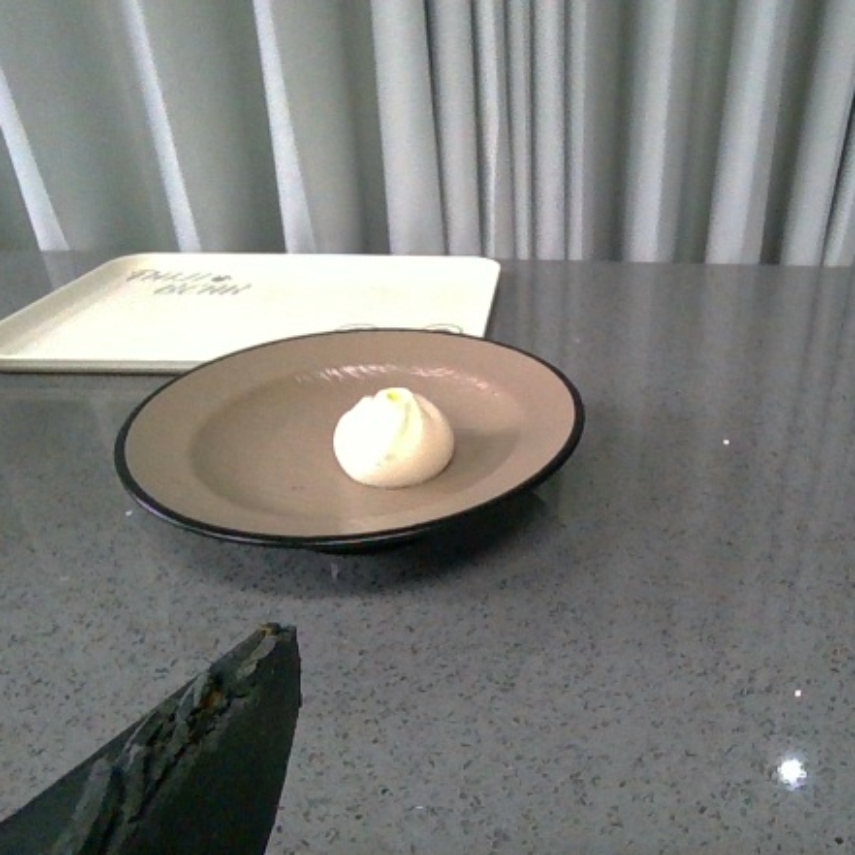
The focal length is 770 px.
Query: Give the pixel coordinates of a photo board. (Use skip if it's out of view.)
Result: skip
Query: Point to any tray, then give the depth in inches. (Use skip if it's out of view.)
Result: (225, 309), 26 in
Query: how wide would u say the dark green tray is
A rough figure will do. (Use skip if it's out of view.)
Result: skip
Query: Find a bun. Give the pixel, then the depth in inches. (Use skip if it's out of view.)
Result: (394, 437), 14 in
